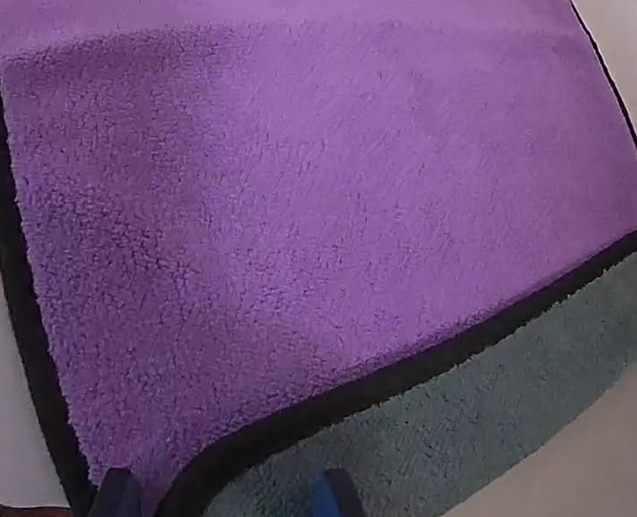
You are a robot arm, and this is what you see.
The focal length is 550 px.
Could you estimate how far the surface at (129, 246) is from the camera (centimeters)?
about 12.8 cm
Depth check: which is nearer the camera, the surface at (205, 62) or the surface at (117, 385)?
the surface at (117, 385)
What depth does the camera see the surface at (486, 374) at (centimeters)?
about 15.8 cm
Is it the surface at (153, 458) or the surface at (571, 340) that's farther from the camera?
the surface at (571, 340)
